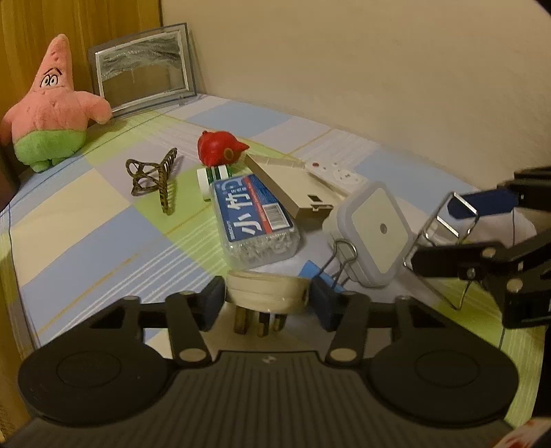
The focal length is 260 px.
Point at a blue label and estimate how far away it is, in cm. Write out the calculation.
Location: (251, 212)
Edges: (220, 213), (275, 198)
Size in the image = sqrt((275 - 220)**2 + (213 - 198)**2) = 57 px
Physical size ~ 4.5 cm
Depth = focal length * physical size / size in the image = 260 * 4.5 / 57 = 20.5 cm
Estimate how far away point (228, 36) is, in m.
0.39
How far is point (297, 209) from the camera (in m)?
0.18
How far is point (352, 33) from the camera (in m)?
0.27
